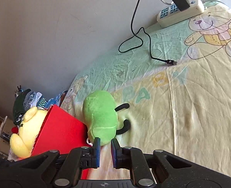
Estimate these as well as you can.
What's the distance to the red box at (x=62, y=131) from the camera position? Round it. approximately 26 centimetres
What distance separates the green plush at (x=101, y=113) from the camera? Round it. approximately 27 centimetres
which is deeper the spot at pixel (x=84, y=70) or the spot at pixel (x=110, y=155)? the spot at pixel (x=84, y=70)
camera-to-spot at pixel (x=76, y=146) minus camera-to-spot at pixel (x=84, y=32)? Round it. approximately -32 centimetres
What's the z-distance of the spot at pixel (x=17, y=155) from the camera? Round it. approximately 19 centimetres
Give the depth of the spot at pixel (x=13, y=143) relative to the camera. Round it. approximately 19 centimetres
